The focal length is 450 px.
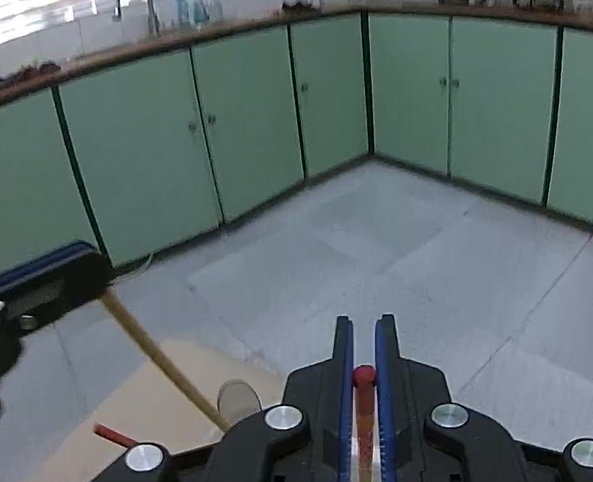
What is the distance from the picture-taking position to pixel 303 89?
5.945ft

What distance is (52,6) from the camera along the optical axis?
59.54 inches

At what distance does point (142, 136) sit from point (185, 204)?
0.312m

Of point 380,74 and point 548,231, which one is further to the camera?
point 380,74

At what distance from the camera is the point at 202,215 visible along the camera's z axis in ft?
5.602

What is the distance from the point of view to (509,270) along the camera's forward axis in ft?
4.444

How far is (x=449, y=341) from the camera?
1.153 m

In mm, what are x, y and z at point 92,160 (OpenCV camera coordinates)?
(-690, -256, 1388)

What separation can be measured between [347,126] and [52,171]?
1.315m

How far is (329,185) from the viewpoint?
2069 millimetres

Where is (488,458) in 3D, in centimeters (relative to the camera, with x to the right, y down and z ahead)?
(3.1, 3.8, 6.6)

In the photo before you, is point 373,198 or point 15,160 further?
point 373,198

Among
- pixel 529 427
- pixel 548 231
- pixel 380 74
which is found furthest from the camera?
pixel 380 74

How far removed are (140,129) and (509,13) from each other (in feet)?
4.457

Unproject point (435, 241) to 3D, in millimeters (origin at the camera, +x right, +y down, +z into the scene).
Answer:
(498, 3, 1570)

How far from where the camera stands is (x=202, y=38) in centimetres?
144.1

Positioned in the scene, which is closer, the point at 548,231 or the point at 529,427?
the point at 529,427

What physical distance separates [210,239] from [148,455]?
5.714 feet

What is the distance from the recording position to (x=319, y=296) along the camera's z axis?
4.590ft

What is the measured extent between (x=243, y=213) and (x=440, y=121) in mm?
916

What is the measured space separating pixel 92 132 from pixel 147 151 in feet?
0.702

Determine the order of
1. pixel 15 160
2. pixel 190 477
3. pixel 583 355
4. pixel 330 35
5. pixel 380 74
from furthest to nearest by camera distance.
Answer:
pixel 380 74 → pixel 330 35 → pixel 15 160 → pixel 583 355 → pixel 190 477

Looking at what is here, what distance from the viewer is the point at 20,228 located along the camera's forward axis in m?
1.310
